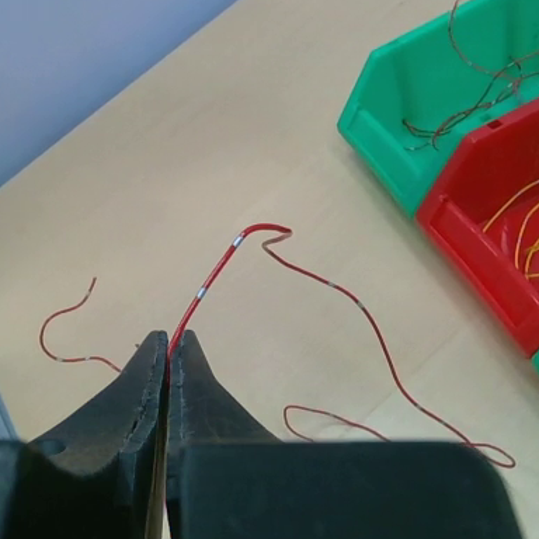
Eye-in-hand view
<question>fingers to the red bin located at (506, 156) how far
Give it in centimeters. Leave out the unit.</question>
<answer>28.3</answer>
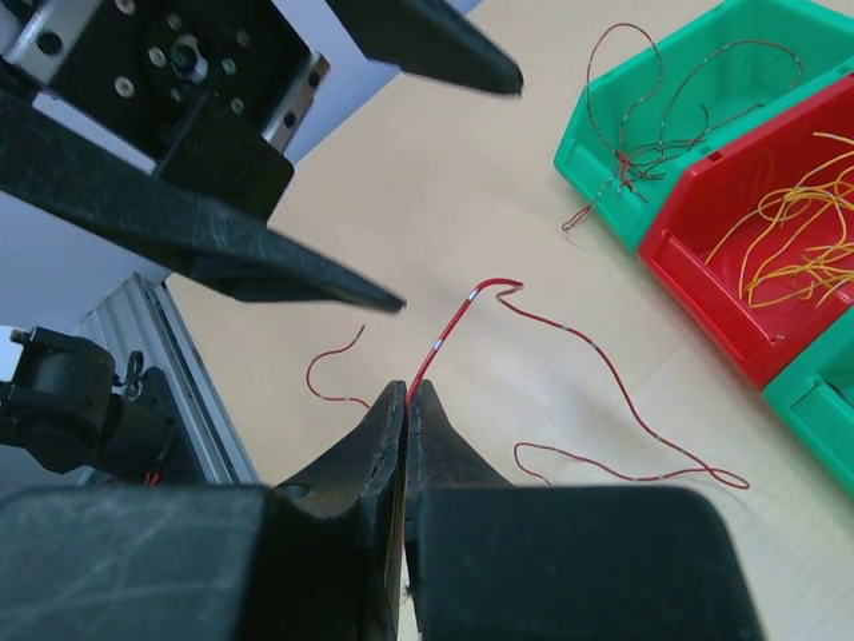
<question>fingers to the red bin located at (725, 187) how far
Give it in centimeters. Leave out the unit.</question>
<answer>27.2</answer>
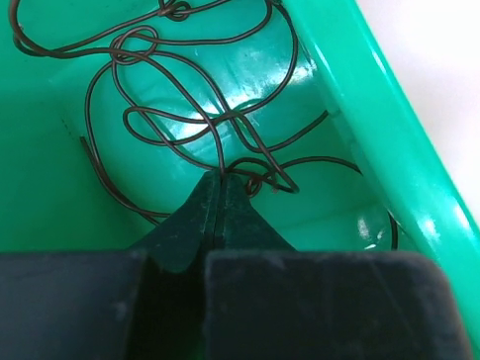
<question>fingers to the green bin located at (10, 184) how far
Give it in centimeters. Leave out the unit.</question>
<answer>9.5</answer>
